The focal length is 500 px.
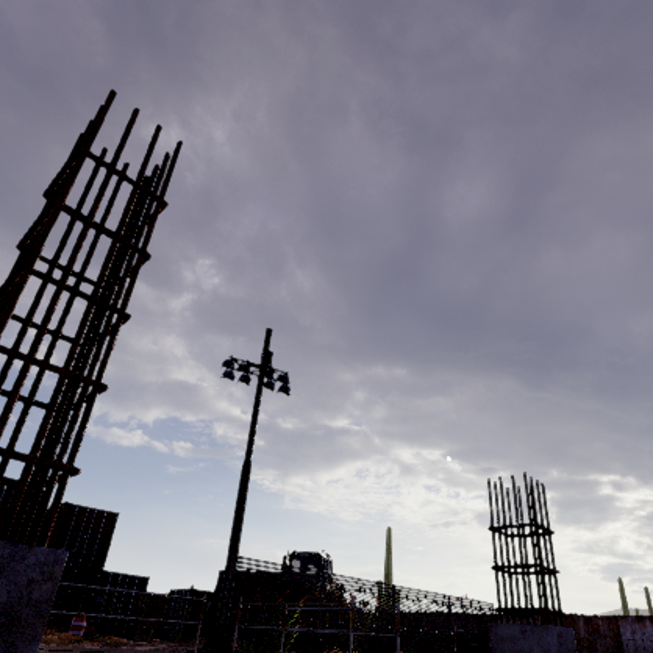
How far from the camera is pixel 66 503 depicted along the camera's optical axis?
22.1m

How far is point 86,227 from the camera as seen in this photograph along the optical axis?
2632 mm

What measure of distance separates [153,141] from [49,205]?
34.5 inches

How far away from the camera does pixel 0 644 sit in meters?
1.74

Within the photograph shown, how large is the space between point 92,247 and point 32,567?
187 centimetres

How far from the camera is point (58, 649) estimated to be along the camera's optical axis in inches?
446

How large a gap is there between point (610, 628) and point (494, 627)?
23009mm

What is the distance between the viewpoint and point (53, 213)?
8.33 ft

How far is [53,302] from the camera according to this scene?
7.80 feet

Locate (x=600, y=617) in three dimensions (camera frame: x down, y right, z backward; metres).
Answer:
(13.61, 12.82, -22.09)

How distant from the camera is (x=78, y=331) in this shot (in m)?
2.41

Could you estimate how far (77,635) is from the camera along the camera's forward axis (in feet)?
58.0

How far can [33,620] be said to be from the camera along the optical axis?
6.01ft

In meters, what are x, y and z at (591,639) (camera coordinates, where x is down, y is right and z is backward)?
(14.56, 12.33, -21.95)

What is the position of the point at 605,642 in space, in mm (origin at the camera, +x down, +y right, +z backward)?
(14439, 12745, -21519)
